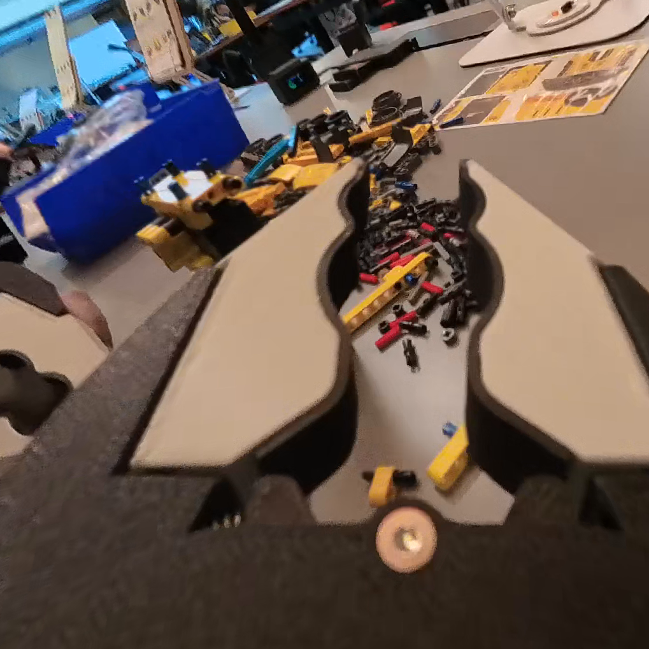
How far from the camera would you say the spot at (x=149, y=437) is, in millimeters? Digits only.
76
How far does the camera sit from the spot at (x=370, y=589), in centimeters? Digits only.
5.5
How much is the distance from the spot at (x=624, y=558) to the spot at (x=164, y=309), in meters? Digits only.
0.074
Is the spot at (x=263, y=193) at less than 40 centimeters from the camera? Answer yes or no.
no
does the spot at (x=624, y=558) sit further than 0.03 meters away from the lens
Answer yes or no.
yes
